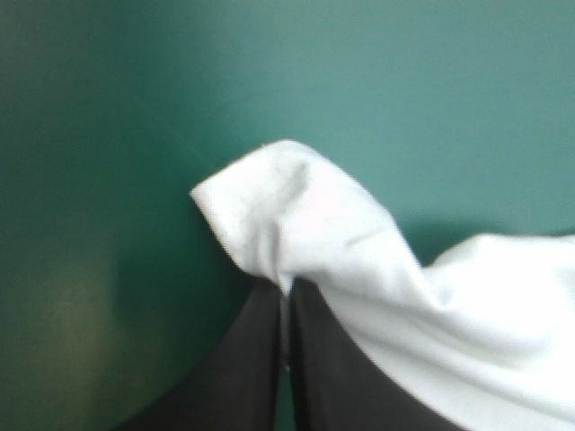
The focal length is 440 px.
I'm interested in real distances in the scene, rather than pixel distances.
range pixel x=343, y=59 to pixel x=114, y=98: 69 millimetres
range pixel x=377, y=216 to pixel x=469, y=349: 45 millimetres
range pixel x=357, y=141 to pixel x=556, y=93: 63 millimetres
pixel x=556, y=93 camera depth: 137 millimetres
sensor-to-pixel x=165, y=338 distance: 137 millimetres
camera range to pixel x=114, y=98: 132 millimetres
